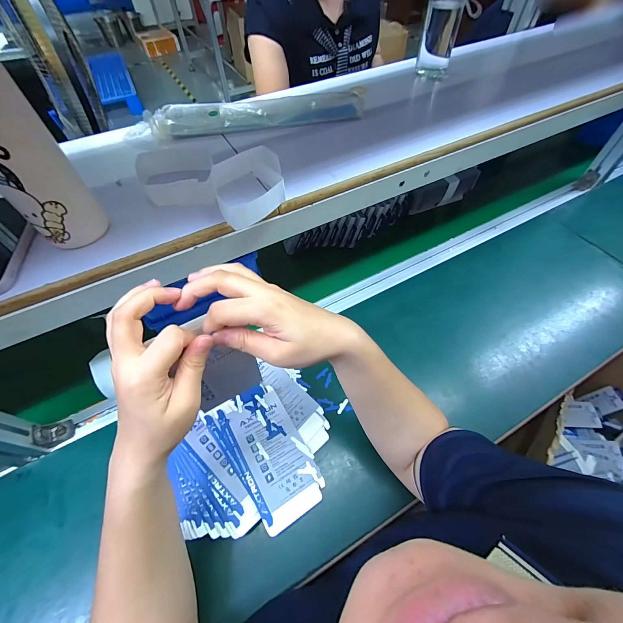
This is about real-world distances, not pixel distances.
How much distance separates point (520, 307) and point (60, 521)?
2.541 ft

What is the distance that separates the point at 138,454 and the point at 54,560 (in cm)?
28.4

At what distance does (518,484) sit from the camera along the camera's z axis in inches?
8.66

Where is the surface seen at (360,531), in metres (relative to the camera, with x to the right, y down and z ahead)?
(0.060, 0.268, 0.368)

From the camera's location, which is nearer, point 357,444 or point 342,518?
point 342,518

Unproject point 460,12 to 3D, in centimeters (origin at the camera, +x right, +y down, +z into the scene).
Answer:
(25.0, -50.0, 50.5)

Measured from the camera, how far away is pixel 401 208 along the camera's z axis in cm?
64.5

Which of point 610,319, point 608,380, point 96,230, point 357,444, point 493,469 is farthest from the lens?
point 608,380

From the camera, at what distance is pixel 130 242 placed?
0.345m

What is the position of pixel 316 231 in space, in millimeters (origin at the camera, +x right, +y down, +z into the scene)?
(11, -161, 610)

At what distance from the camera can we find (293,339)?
0.245 m

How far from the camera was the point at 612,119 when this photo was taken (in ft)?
2.217

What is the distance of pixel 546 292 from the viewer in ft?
1.864

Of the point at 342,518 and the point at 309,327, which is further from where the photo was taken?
the point at 342,518

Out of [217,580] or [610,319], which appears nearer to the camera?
[217,580]

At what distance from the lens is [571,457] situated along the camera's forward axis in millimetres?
795

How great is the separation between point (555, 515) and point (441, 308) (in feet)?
1.331

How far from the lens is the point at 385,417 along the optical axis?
1.065ft

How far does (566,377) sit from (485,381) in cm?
12.9

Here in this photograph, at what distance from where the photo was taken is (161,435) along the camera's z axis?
0.230 meters

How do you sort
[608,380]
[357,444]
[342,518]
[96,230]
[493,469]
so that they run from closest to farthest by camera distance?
[493,469] < [96,230] < [342,518] < [357,444] < [608,380]

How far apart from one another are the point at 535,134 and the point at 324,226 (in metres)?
0.424

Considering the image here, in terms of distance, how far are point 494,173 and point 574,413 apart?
76.4 cm
